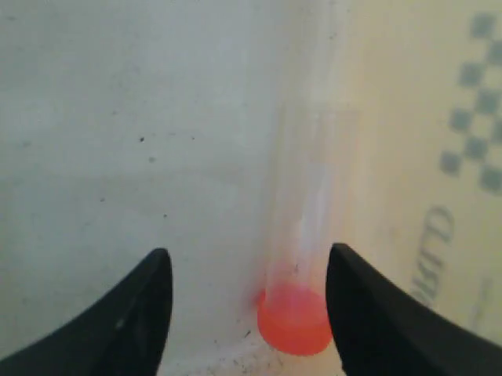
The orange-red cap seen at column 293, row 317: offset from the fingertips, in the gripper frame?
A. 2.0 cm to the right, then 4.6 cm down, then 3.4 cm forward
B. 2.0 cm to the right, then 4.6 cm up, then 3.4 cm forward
A

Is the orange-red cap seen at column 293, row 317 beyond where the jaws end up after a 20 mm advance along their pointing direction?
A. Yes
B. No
A

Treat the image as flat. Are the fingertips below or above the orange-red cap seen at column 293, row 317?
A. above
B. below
A

